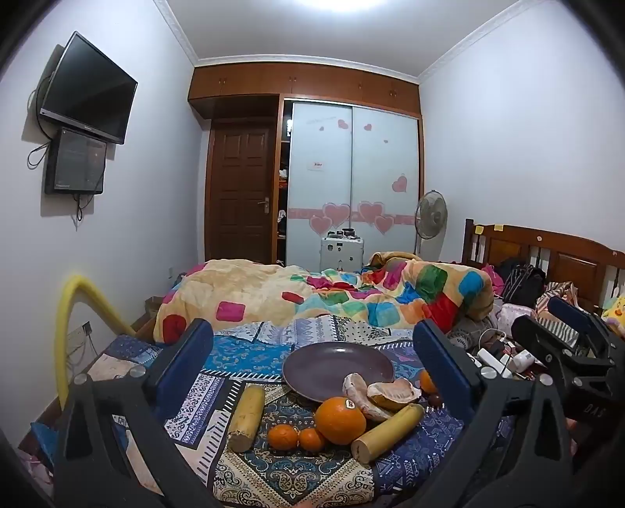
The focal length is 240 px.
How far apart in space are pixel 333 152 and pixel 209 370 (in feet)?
7.325

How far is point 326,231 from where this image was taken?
2.324 metres

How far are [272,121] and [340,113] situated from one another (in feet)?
3.062

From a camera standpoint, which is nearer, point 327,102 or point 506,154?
point 506,154

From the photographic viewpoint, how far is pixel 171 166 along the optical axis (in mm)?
1880

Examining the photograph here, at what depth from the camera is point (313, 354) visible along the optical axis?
44.4 centimetres

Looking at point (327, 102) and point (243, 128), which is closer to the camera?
point (327, 102)

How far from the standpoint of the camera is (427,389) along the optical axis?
12.25 inches

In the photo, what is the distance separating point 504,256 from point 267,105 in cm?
263.1

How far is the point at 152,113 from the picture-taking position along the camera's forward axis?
1.342m

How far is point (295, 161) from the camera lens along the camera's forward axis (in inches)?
87.10

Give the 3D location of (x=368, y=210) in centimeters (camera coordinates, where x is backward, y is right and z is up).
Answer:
(-232.6, 54.4, 41.6)

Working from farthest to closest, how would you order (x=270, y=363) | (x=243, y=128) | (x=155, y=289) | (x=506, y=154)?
(x=243, y=128)
(x=155, y=289)
(x=506, y=154)
(x=270, y=363)

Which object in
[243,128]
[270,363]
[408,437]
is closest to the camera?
[408,437]

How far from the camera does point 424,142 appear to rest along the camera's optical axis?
7.325ft

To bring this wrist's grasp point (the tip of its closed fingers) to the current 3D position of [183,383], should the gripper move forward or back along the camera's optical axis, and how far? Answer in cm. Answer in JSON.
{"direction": "back", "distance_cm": 5.7}

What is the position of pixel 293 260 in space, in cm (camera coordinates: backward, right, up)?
(-232.4, -18.8, -7.9)

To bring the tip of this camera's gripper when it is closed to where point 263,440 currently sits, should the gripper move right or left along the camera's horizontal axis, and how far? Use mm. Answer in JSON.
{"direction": "left", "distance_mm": 63}

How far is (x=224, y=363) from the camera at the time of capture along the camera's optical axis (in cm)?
40.5

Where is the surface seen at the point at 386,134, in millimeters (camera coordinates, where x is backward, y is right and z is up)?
(-2217, 768, 1229)

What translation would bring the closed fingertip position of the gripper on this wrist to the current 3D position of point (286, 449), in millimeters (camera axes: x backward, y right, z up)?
(-81, -32, -197)

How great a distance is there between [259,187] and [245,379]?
263.4 centimetres

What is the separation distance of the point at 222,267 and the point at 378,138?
206.0 cm

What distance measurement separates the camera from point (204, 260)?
9.219 ft

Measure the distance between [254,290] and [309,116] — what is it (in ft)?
6.451

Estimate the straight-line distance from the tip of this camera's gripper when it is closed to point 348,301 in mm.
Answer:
755
